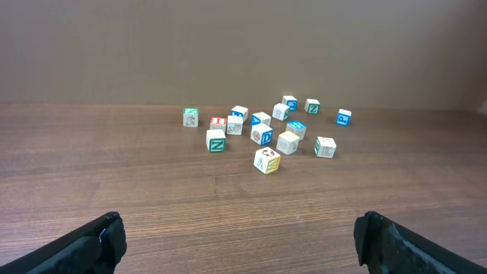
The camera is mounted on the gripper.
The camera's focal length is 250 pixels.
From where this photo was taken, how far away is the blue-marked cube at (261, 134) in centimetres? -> Approx. 47.3 cm
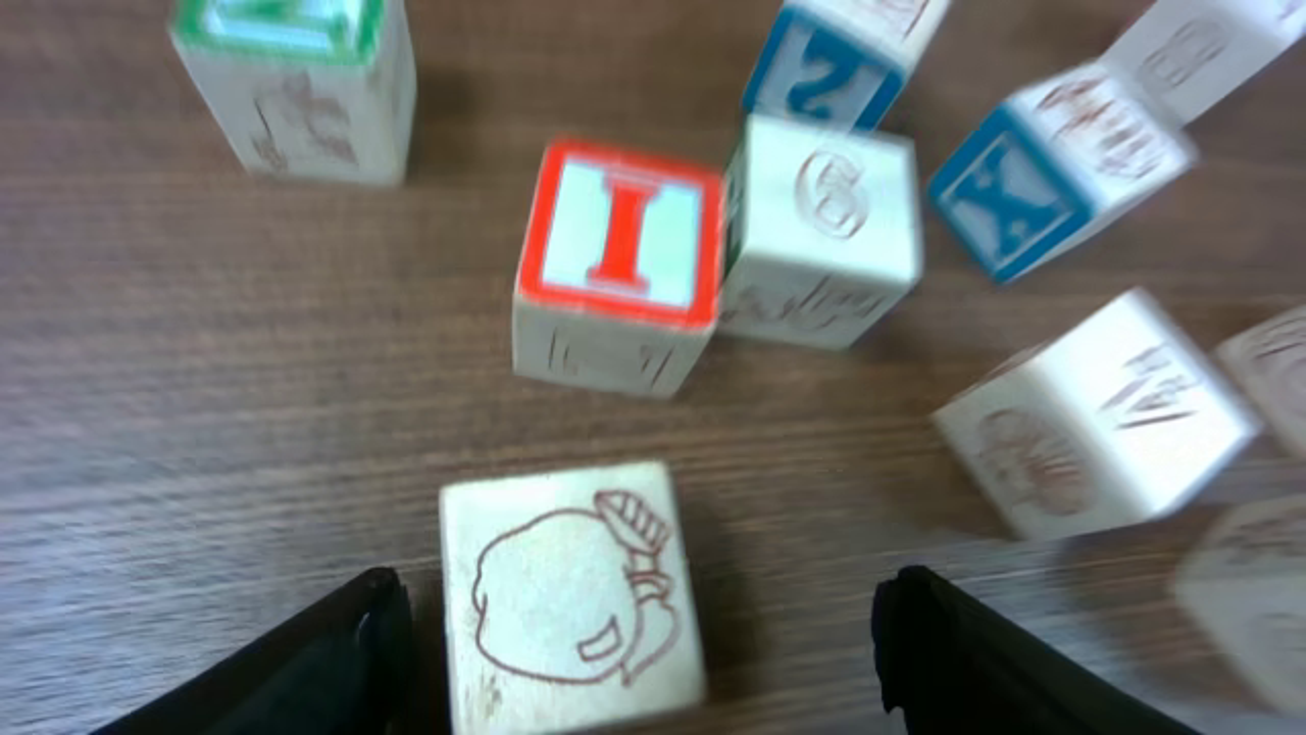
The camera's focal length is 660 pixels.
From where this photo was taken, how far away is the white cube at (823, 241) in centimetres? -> Approx. 10.8 cm
